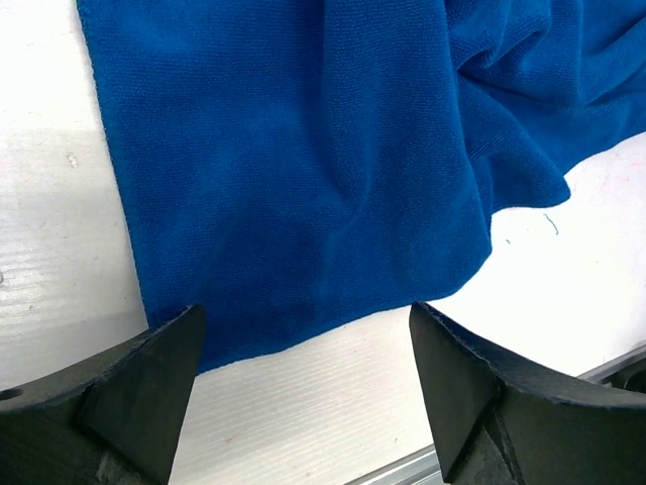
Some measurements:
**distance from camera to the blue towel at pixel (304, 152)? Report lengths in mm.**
About 168 millimeters.

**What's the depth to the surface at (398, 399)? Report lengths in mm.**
About 229 millimeters.

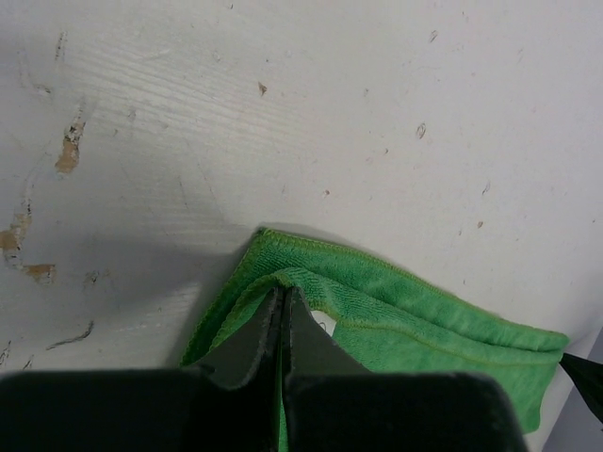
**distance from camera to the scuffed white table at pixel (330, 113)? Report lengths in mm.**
About 161 millimeters.

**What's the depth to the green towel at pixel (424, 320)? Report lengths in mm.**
About 261 millimeters.

